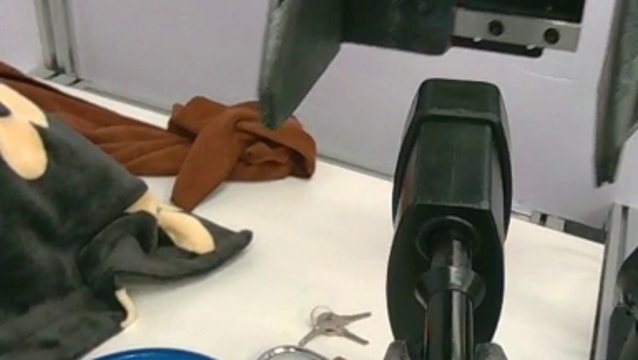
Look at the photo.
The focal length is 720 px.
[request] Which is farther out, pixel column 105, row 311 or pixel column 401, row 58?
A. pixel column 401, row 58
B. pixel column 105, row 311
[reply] A
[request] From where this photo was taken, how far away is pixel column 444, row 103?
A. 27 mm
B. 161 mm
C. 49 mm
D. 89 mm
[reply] B
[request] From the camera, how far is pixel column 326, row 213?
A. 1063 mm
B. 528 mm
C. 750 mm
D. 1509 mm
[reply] C
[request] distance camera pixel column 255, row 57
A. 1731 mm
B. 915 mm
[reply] B
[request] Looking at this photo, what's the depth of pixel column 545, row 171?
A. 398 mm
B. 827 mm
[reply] B
